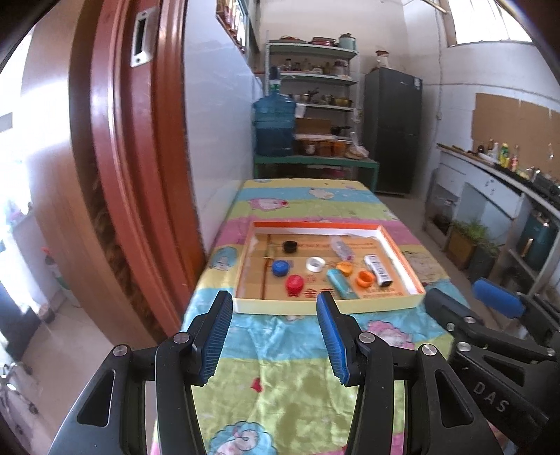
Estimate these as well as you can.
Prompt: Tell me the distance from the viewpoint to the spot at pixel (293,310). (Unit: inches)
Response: 11.6 in

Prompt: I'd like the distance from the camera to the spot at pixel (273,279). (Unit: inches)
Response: 14.2 in

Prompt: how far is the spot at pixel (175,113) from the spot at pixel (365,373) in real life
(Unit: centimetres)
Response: 37.1 cm

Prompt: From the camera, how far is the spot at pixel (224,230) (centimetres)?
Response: 51.1 cm

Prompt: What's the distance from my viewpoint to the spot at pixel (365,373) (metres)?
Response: 0.056 m

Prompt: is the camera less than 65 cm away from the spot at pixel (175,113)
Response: yes

